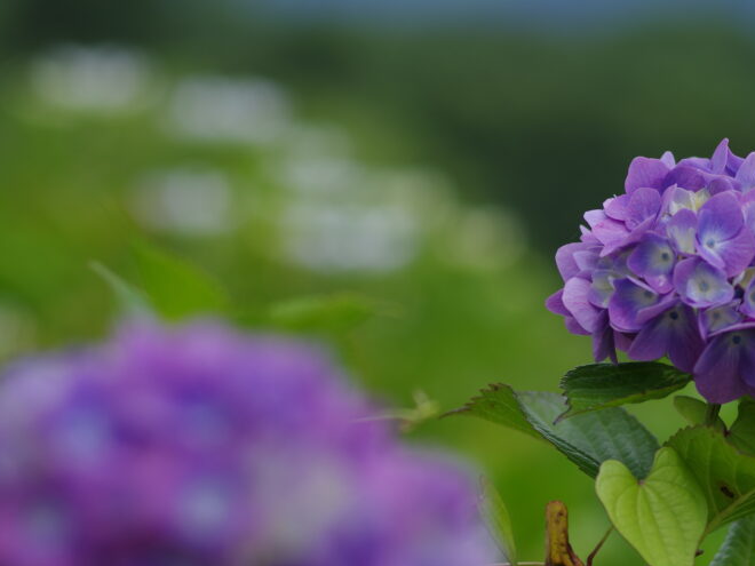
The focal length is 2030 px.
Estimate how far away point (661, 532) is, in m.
0.743
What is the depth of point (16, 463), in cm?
53.3
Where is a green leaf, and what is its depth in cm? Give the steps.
Location: (566, 433)
Edge pixels: (473, 398), (653, 452)
Apparent span = sqrt((653 - 473)^2 + (452 - 398)^2) = 188 px
Physical span ≈ 7.5 cm
Depth = focal length * physical span / apparent span = 2030 * 7.5 / 188 = 81.0 cm
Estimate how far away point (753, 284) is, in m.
0.753
